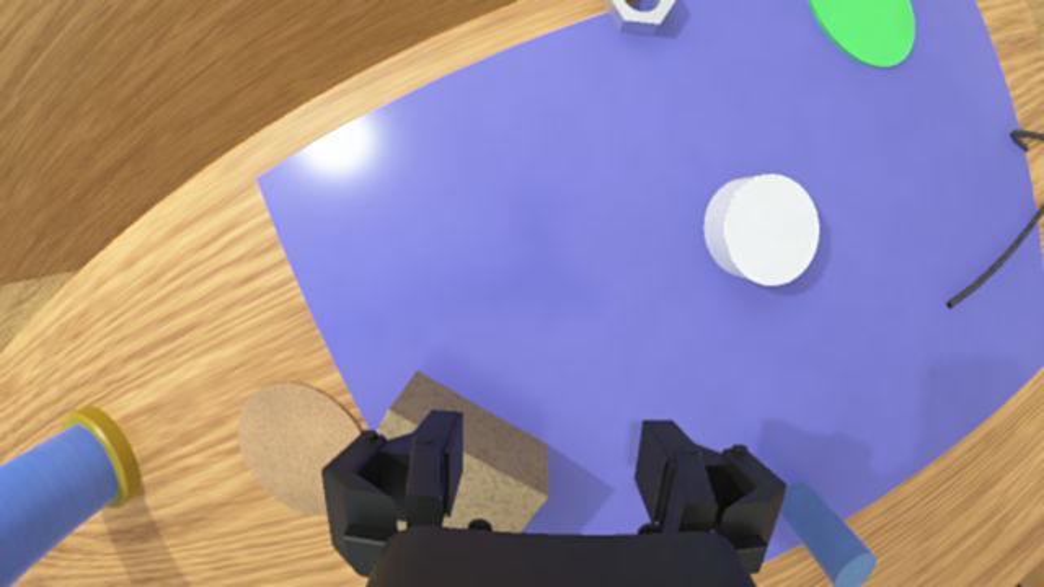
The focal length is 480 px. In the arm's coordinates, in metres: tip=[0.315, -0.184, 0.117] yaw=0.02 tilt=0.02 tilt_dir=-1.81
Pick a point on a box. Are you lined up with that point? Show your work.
Box: at (490, 459)
Spot straight below the gripper: (544, 348)
Gap right in the picture ≈ -0.024 m
Gap up in the picture ≈ -0.043 m
Picture right, in the arm's axes = (cos(yaw), sin(yaw)) = (cos(0.02), sin(0.02)) = (1.000, 0.020)
Picture up, in the arm's axes = (-sin(yaw), cos(yaw)) = (-0.020, 1.000)
Move = gap right × picture right + gap up × picture up = -0.024 × (1.000, 0.020) + (-0.043) × (-0.020, 1.000) = (-0.023, -0.043) m
Goal = tip + move = (0.315, -0.184) + (-0.023, -0.043) = (0.292, -0.227) m
Distance to move = √((-0.023)² + (-0.043)²) = 0.049 m
Lined up (within 0.02 m)? 0.049 ≥ 0.02, so no
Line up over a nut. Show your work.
Nut: at (637, 20)
Spot straight below the gripper: (544, 348)
Gap right in the picture ≈ 0.038 m
Gap up in the picture ≈ 0.176 m
Picture right, in the arm's axes = (cos(yaw), sin(yaw)) = (cos(0.02), sin(0.02)) = (1.000, 0.020)
Picture up, in the arm's axes = (-sin(yaw), cos(yaw)) = (-0.020, 1.000)
Move = gap right × picture right + gap up × picture up = 0.038 × (1.000, 0.020) + 0.176 × (-0.020, 1.000) = (0.034, 0.177) m
Goal = tip + move = (0.315, -0.184) + (0.034, 0.177) = (0.349, -0.007) m
Distance to move = √(0.034² + 0.177²) = 0.180 m
Lined up before moving (within 0.02 m)? 0.180 ≥ 0.02, so no
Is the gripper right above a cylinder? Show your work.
Cylinder: at (762, 229)
Spot straight below the gripper: (544, 348)
Gap right in the picture ≈ 0.103 m
Gap up in the picture ≈ 0.073 m
Picture right, in the arm's axes = (cos(yaw), sin(yaw)) = (cos(0.02), sin(0.02)) = (1.000, 0.020)
Picture up, in the arm's axes = (-sin(yaw), cos(yaw)) = (-0.020, 1.000)
Move = gap right × picture right + gap up × picture up = 0.103 × (1.000, 0.020) + 0.073 × (-0.020, 1.000) = (0.102, 0.075) m
Goal = tip + move = (0.315, -0.184) + (0.102, 0.075) = (0.417, -0.109) m
Distance to move = √(0.102² + 0.075²) = 0.127 m
Lined up (within 0.02 m)? 0.127 ≥ 0.02, so no
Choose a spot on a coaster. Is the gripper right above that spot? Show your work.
Coaster: at (294, 441)
Spot straight below the gripper: (544, 348)
Gap right in the picture ≈ -0.152 m
Gap up in the picture ≈ -0.073 m
Picture right, in the arm's axes = (cos(yaw), sin(yaw)) = (cos(0.02), sin(0.02)) = (1.000, 0.020)
Picture up, in the arm's axes = (-sin(yaw), cos(yaw)) = (-0.020, 1.000)
Move = gap right × picture right + gap up × picture up = -0.152 × (1.000, 0.020) + (-0.073) × (-0.020, 1.000) = (-0.151, -0.076) m
Goal = tip + move = (0.315, -0.184) + (-0.151, -0.076) = (0.164, -0.260) m
Distance to move = √((-0.151)² + (-0.076)²) = 0.169 m
Lined up (within 0.02 m)? 0.169 ≥ 0.02, so no
